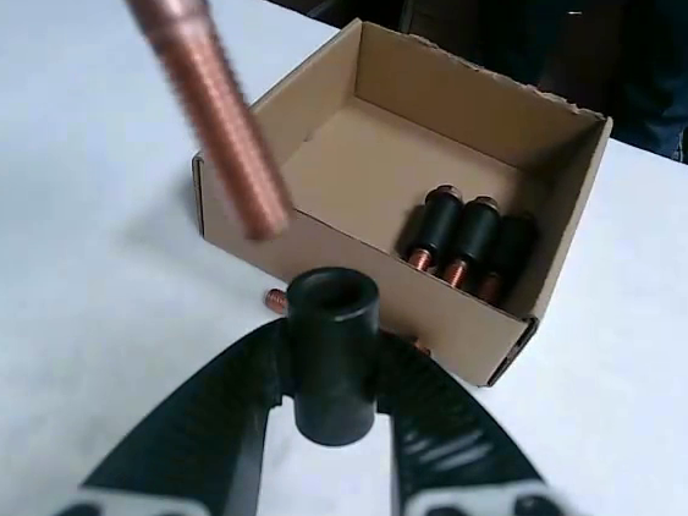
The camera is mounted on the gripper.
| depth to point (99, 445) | 202 millimetres |
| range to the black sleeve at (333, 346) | 115 millimetres |
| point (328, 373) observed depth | 118 millimetres |
